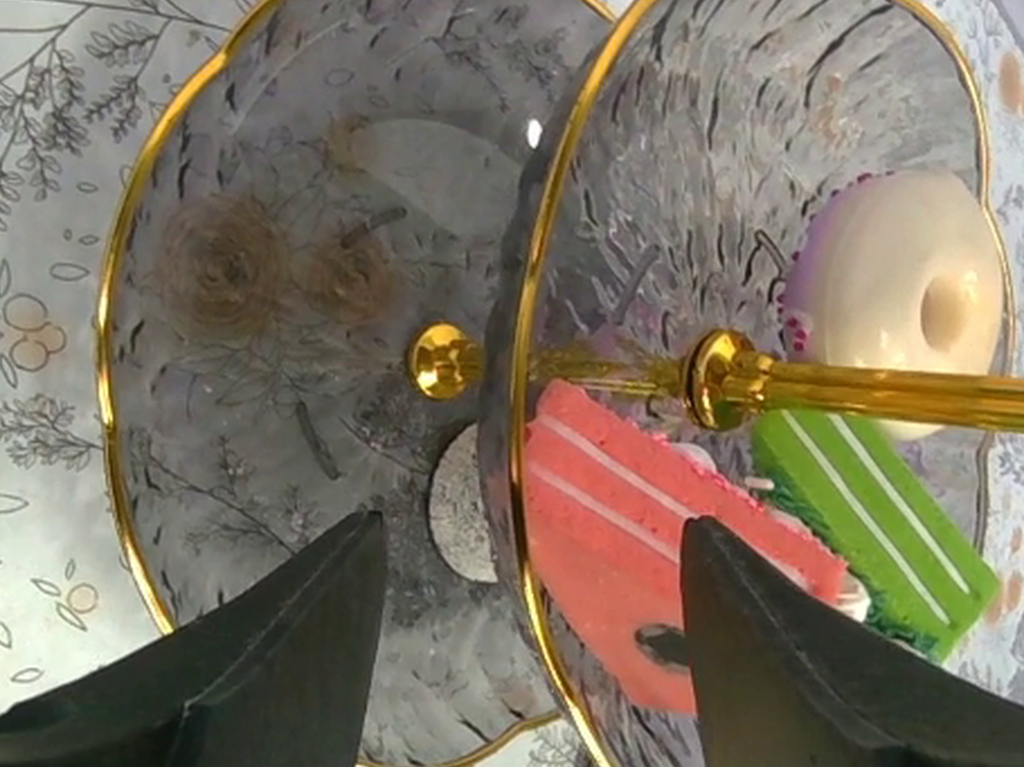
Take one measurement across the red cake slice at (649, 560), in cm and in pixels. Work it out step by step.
Actual size: about 4.1 cm
Opposite edges: (590, 651), (710, 468)
Apparent size = sqrt((710 - 590)^2 + (651 - 468)^2) = 219 px
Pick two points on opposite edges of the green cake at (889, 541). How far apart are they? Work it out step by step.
Actual size: about 6.6 cm
Opposite edges: (783, 411), (964, 632)
Apparent size = sqrt((964 - 783)^2 + (632 - 411)^2) = 286 px
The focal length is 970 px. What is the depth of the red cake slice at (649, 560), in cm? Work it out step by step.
Distance from the camera = focal length * actual size / apparent size = 970 * 4.1 / 219 = 18.2 cm
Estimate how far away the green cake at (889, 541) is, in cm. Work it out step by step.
Distance from the camera = focal length * actual size / apparent size = 970 * 6.6 / 286 = 22.4 cm
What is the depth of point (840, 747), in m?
0.070
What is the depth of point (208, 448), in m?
0.261
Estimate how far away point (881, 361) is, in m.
0.225
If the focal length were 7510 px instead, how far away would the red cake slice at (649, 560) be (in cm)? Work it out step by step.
Distance from the camera = focal length * actual size / apparent size = 7510 * 4.1 / 219 = 140.6 cm
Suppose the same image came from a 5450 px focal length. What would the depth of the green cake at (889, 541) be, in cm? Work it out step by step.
Distance from the camera = focal length * actual size / apparent size = 5450 * 6.6 / 286 = 125.8 cm
